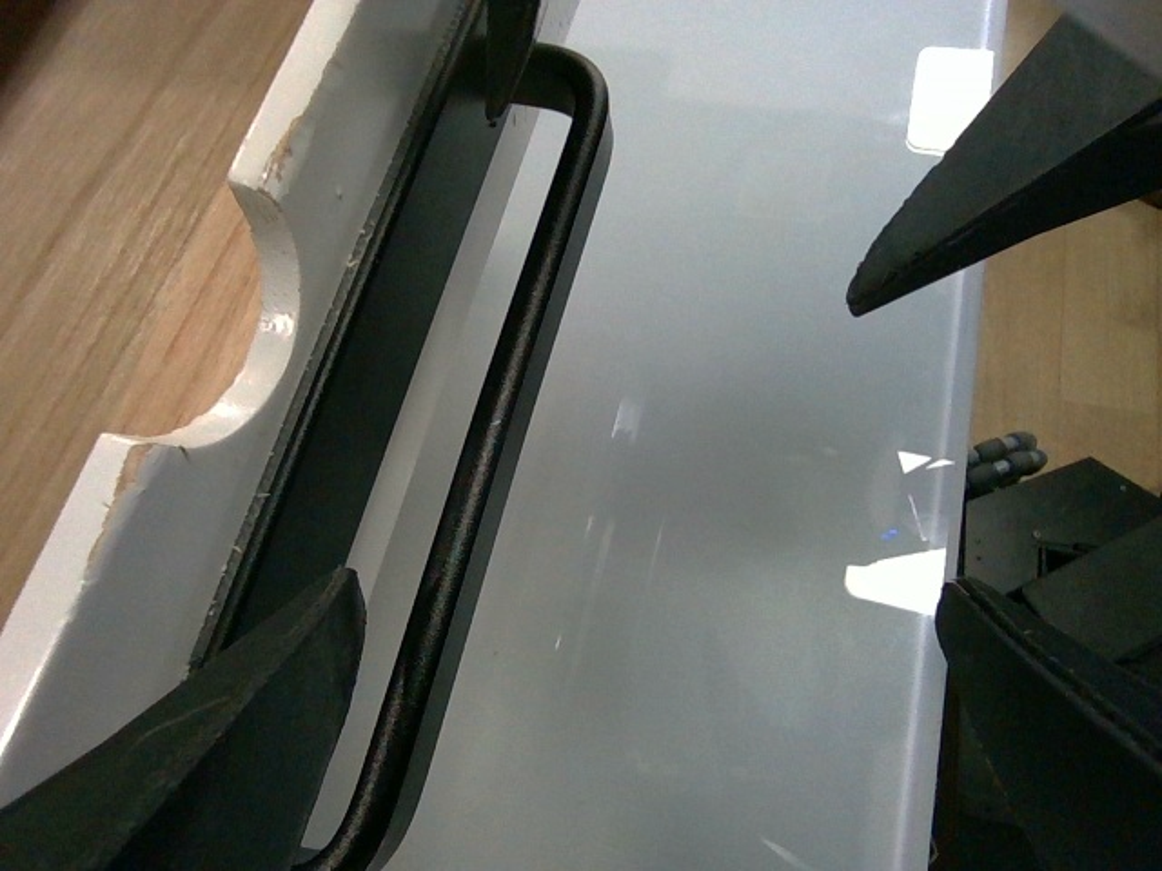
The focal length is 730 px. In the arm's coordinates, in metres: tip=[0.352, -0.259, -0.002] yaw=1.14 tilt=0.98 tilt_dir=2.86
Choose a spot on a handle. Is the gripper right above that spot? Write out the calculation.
Handle: at (511, 401)
Where the gripper would land: (703, 715)
Error right in the image ~ -0.023 m
Error up in the image ~ 0.036 m
Image right, in the arm's axes = (cos(yaw), sin(yaw)) = (cos(1.14), sin(1.14)) = (0.418, 0.909)
Image up, in the arm's axes = (-sin(yaw), cos(yaw)) = (-0.909, 0.418)
Move = error right * image right + error up * image up = -0.023 * (0.418, 0.909) + 0.036 * (-0.909, 0.418) = (-0.042, -0.006) m
New position = tip + move = (0.352, -0.259) + (-0.042, -0.006) = (0.310, -0.265) m
Distance to move = sqrt((-0.042)**2 + (-0.006)**2) = 0.042 m
Lined up (within 0.02 m)? 0.042 >= 0.02, so no
